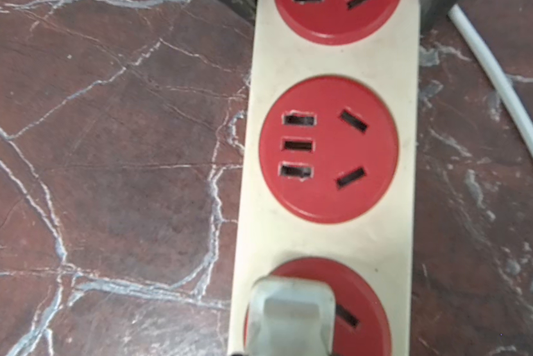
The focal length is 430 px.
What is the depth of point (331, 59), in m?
0.119
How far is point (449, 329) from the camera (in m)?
0.134
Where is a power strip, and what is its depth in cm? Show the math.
Pixel: (369, 243)
Opposite edges: (241, 177), (414, 183)
Apparent size = sqrt((414 - 241)**2 + (183 - 177)**2) = 173 px
Real size ~ 4.5 cm
Depth = focal length * real size / apparent size = 430 * 4.5 / 173 = 11.2 cm
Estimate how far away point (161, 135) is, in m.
0.157
